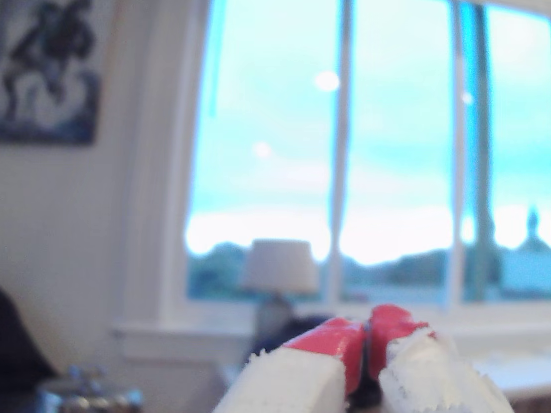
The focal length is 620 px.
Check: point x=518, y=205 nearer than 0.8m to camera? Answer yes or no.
no
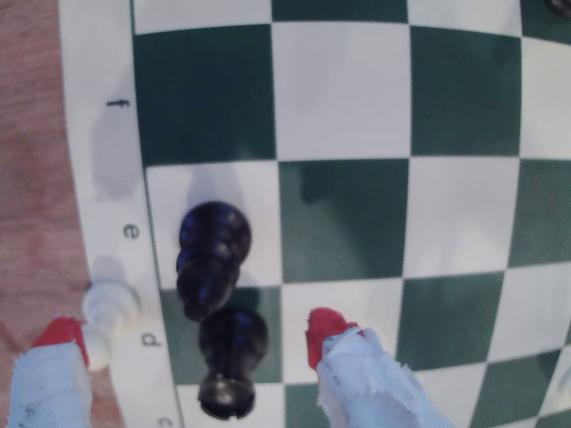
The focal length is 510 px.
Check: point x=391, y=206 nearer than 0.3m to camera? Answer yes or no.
yes
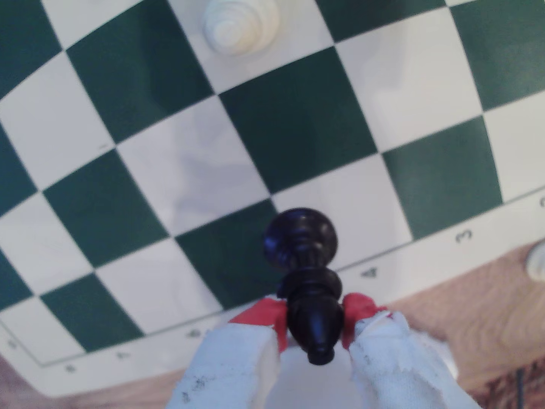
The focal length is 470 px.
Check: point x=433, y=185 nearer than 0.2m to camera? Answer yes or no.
yes
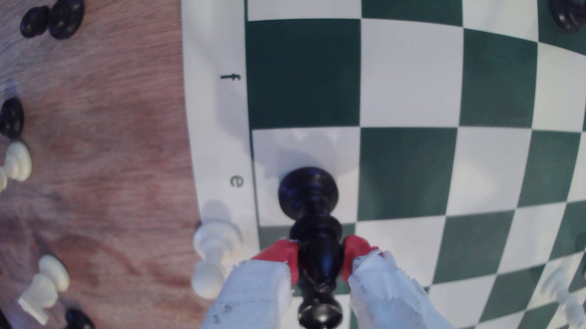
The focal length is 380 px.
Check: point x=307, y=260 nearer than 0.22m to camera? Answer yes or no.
yes
